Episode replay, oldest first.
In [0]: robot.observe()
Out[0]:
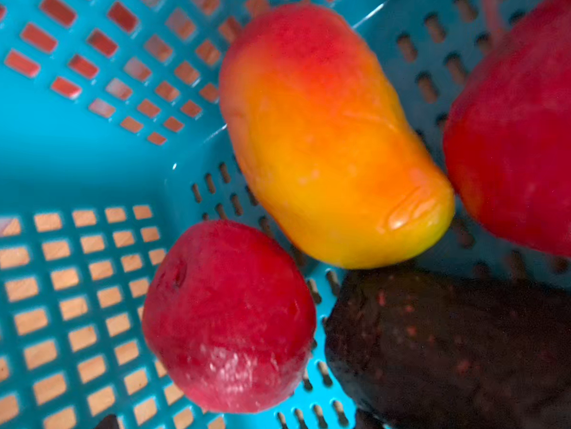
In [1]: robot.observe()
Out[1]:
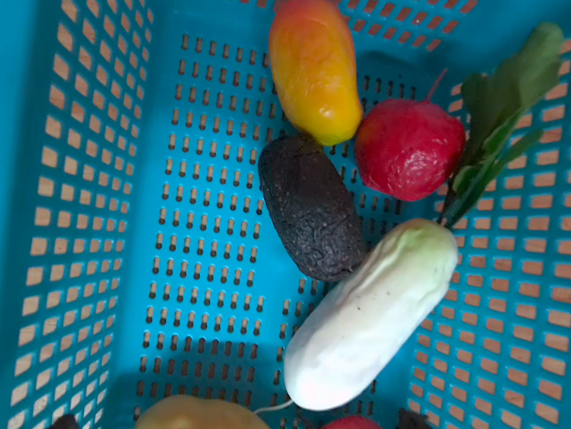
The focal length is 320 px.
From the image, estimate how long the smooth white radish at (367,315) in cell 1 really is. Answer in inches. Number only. 5.1
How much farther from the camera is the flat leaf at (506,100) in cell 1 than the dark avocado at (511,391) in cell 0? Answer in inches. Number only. 4.0
